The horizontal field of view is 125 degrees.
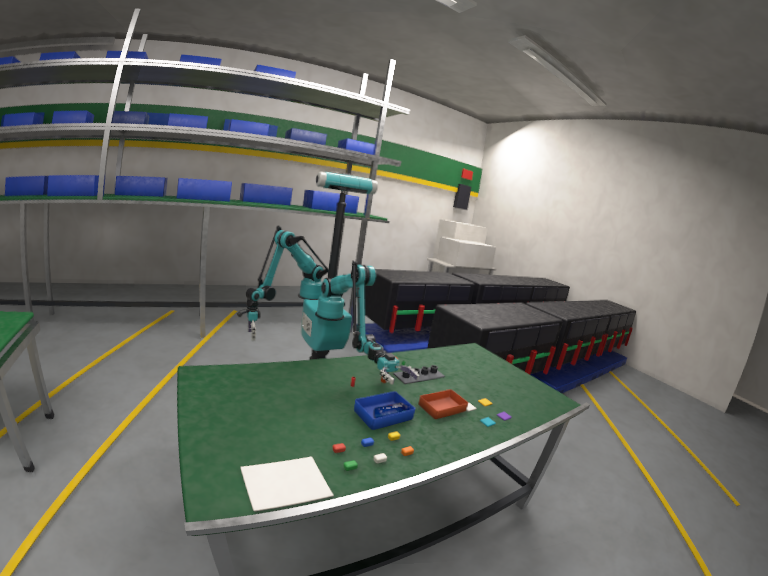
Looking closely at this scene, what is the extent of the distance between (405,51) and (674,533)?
257.38 inches

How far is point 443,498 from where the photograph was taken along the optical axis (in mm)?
2001

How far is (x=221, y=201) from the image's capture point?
11.129ft

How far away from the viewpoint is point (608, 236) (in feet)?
16.91

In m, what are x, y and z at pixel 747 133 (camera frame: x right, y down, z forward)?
(5.309, -2.256, 2.767)

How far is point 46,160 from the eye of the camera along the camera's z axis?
349.2cm

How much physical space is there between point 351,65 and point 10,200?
5.68 m

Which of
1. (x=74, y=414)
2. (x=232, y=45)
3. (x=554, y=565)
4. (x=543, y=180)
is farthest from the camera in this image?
(x=543, y=180)

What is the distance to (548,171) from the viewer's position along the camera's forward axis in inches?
243.47

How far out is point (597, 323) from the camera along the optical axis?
386.0 centimetres

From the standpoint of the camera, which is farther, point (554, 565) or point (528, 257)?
point (528, 257)

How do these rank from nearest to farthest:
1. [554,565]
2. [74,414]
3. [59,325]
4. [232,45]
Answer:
1. [554,565]
2. [74,414]
3. [59,325]
4. [232,45]

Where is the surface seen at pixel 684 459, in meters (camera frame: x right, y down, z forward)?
(3.027, 1.728, 2.317)

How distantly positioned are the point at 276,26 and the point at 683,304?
735.4 cm

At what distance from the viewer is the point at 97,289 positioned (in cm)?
427.9

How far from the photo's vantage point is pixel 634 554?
4.569ft

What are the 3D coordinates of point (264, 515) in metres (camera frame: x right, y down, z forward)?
(-0.339, 0.645, 0.812)

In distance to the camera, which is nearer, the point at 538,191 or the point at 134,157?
the point at 134,157

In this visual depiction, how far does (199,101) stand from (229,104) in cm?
51.7

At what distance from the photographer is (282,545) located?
146.1 centimetres

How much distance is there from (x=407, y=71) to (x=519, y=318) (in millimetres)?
4826

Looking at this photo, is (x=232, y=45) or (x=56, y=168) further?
(x=232, y=45)

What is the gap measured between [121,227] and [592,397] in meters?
7.20
